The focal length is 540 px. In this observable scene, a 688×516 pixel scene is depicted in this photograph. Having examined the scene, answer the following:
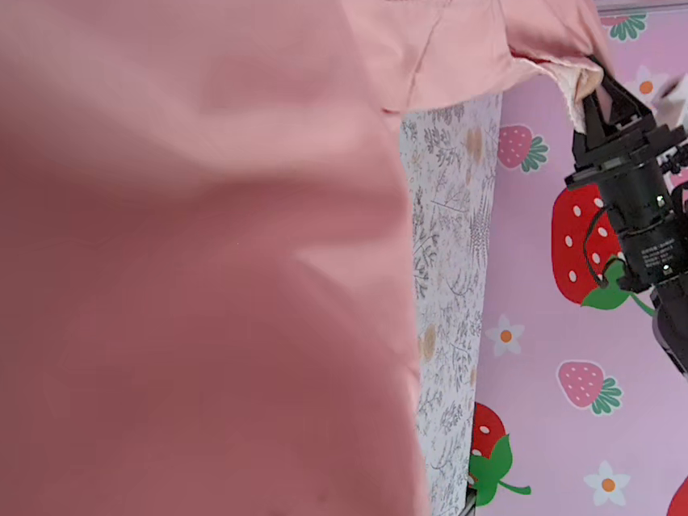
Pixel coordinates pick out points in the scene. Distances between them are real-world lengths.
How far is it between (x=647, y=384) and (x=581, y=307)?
0.455ft

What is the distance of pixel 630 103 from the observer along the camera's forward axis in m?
0.441

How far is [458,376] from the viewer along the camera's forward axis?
681mm

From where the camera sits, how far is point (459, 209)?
628mm

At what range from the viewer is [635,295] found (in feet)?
2.414

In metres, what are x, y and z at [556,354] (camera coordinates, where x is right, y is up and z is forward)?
(0.326, -0.139, 0.782)

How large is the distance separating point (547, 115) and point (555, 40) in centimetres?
45.8

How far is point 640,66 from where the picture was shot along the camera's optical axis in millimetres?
770

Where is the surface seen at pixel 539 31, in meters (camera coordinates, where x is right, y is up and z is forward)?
(0.143, 0.152, 0.390)

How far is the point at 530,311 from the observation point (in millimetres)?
808

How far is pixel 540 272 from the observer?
2.644ft

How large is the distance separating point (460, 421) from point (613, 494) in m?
0.262

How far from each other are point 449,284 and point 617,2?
0.497 metres

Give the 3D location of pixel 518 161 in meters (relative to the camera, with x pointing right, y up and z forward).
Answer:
(0.277, 0.139, 0.840)

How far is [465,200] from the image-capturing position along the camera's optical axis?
651mm

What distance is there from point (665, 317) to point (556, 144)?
443mm

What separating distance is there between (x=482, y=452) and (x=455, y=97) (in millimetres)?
622

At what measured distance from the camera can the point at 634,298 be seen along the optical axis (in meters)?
0.737
